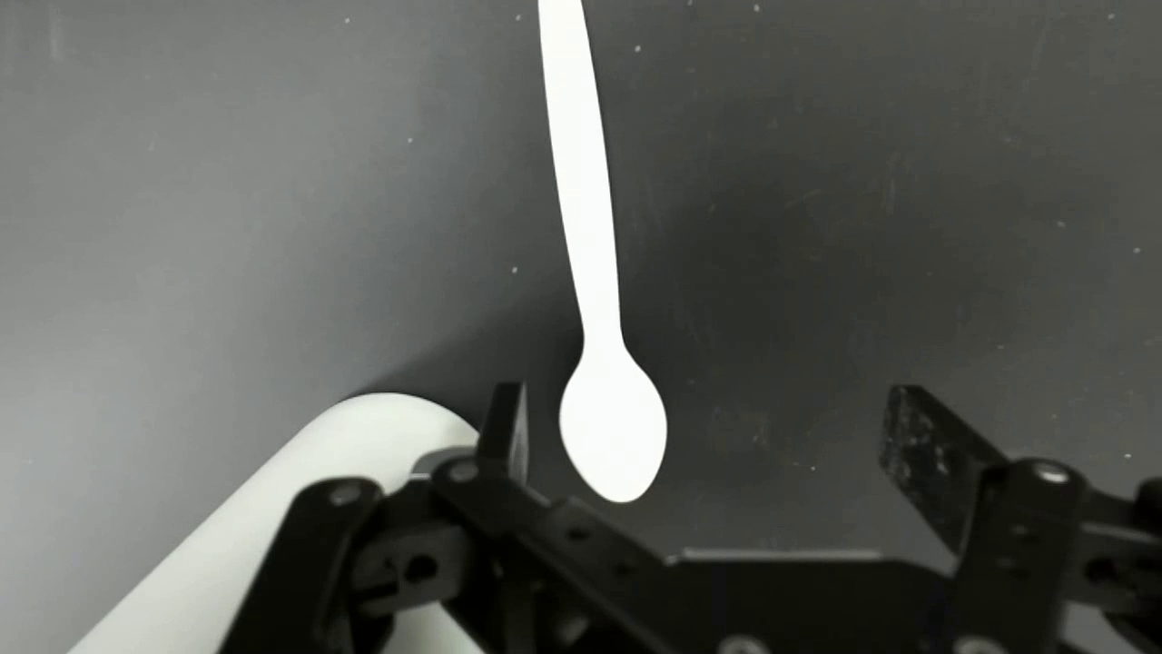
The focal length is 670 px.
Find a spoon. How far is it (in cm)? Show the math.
Location: (594, 245)
Opposite edges: (542, 71), (628, 502)
Span in the image = √((628 − 542)² + (502 − 71)²) = 439 px
Real span ≈ 12.9 cm
Depth = focal length × real span / span in the image = 670 × 12.9 / 439 = 19.7 cm
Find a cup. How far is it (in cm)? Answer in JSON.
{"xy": [217, 563], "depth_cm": 13.3}
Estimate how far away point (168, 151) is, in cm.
18.0
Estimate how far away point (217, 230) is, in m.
0.188
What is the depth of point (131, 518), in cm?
22.8
